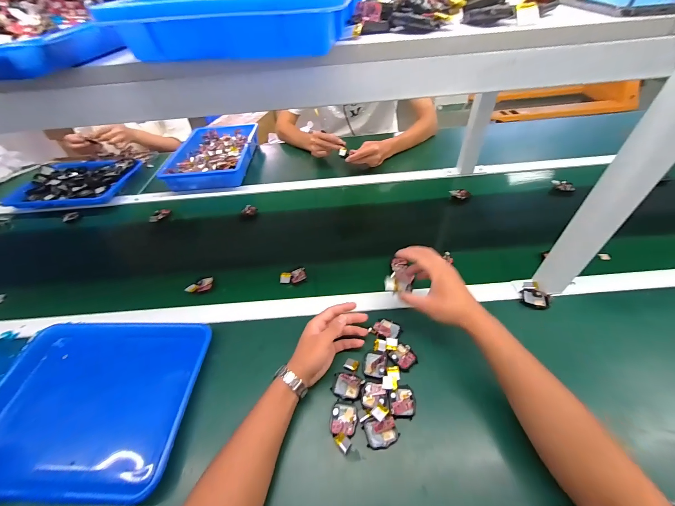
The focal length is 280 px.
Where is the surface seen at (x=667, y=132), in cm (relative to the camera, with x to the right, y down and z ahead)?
(38.2, -14.0, 33.0)

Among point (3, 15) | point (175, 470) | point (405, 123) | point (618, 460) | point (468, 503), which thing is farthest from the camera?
point (405, 123)

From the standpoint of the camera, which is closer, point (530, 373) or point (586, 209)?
point (530, 373)

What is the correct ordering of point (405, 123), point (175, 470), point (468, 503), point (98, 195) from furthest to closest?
point (405, 123)
point (98, 195)
point (175, 470)
point (468, 503)

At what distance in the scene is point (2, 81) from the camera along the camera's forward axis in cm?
24.1

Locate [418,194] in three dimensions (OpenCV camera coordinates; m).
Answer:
(0.341, -0.248, 1.197)

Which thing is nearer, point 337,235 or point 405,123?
point 337,235

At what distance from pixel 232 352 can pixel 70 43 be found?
1.493 ft

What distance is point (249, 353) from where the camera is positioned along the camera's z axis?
53.3 cm

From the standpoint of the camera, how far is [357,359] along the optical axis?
481 mm

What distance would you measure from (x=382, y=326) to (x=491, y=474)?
0.801 feet

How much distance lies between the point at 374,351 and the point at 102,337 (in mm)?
552

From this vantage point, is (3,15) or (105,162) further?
(105,162)

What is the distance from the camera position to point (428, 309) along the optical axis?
424 millimetres

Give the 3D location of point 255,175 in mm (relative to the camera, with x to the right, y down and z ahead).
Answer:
(-290, -276, 1009)

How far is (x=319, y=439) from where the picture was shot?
1.310 feet

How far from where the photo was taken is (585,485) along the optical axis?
305mm

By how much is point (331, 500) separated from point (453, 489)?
0.158 meters

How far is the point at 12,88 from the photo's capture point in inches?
9.95

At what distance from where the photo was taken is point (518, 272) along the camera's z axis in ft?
2.153

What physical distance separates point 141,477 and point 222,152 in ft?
2.863

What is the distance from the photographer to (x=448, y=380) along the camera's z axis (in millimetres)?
456

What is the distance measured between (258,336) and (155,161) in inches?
32.85
